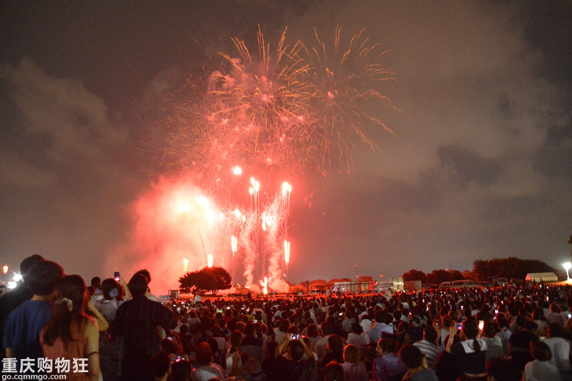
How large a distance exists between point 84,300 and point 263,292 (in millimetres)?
69914

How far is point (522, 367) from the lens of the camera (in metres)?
6.30

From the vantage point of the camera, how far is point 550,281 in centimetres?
6256

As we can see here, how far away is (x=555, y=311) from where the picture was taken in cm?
1151

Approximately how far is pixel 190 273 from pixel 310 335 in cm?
7313

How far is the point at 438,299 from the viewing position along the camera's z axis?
22.7 m

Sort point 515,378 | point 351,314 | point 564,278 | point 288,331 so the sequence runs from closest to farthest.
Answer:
point 515,378 → point 288,331 → point 351,314 → point 564,278

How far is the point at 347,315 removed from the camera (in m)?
12.0

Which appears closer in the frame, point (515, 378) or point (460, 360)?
point (515, 378)

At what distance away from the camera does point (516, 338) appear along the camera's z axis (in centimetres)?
636

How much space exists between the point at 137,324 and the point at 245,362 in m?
2.45

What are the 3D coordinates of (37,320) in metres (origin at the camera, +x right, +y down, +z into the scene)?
(-2.47, 1.29, 3.90)

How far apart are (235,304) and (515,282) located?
2421 inches

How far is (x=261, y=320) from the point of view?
1503 cm

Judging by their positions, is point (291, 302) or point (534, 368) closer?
point (534, 368)

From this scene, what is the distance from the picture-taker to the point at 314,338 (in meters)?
8.77

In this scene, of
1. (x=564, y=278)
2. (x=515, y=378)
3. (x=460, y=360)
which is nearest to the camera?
(x=515, y=378)

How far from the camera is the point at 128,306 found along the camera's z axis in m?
5.25

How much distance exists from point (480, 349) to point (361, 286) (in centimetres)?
5914

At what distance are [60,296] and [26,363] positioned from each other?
2.31ft

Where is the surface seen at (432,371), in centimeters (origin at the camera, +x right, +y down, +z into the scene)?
(194, 240, 520)

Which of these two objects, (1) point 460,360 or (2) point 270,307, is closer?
(1) point 460,360

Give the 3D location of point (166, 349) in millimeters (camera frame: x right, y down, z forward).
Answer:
(-1627, 2168, 5367)
